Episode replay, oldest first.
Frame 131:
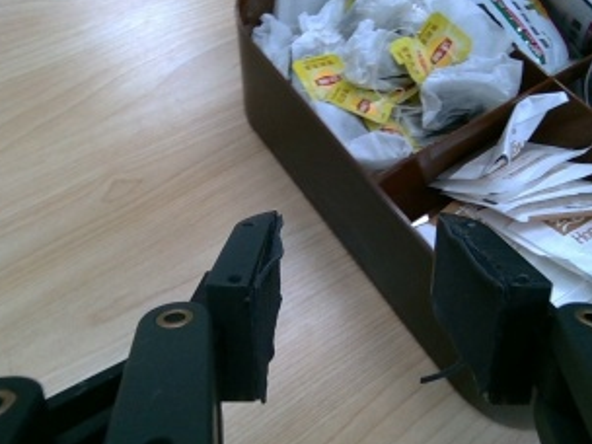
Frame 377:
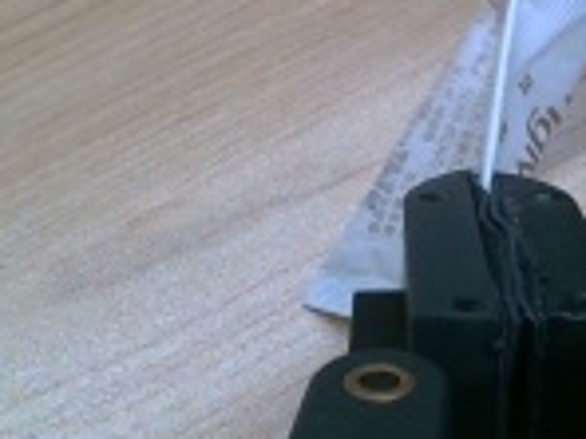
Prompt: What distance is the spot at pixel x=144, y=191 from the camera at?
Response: 5.3 inches

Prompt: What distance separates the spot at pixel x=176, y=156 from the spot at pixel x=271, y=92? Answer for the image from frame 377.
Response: 0.7 inches

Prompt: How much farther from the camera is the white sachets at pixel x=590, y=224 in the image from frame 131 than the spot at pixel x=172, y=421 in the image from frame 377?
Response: 2.4 inches

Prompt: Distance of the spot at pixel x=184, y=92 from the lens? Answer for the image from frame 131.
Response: 10.4 inches

